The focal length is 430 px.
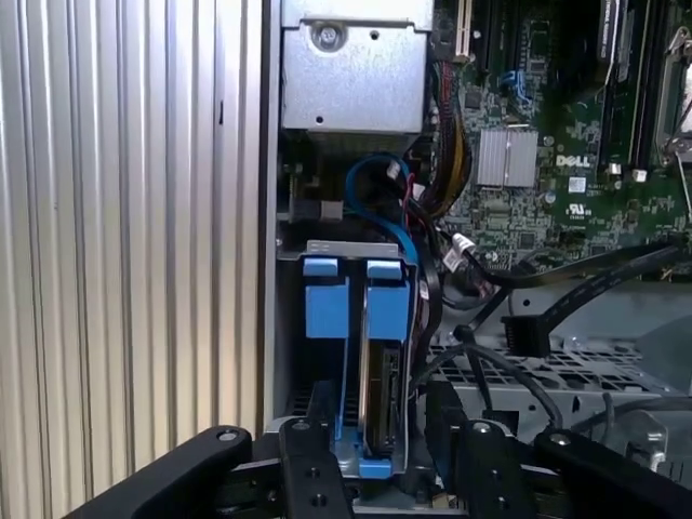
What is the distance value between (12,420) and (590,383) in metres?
0.478

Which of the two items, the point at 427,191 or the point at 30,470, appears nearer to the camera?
the point at 427,191

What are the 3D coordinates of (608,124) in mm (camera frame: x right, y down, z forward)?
(197, -105, 319)

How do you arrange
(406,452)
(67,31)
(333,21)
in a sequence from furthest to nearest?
(67,31) > (406,452) > (333,21)

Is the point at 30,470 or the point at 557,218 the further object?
the point at 30,470

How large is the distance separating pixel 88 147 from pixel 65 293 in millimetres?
126

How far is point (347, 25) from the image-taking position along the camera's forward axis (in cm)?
18.3

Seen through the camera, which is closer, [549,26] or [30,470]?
[549,26]

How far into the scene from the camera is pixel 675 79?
31.8cm

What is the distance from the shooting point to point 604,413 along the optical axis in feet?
0.841

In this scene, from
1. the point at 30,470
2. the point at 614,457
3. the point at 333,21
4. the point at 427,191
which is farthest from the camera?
the point at 30,470

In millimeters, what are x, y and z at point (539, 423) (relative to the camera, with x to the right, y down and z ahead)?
(125, 104, 276)

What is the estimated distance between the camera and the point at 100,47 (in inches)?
13.44

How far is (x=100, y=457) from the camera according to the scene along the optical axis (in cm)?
38.2

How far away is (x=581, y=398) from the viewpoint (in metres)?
0.272

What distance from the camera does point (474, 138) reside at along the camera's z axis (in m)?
0.327

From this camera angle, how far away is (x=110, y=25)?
33.9cm

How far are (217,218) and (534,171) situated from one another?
0.258 m

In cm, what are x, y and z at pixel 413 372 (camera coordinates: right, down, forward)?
(4.1, 6.7, 26.3)

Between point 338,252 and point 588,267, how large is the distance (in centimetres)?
23.5

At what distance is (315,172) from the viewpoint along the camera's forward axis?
0.240 meters

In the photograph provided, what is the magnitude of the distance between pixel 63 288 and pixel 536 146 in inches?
16.03
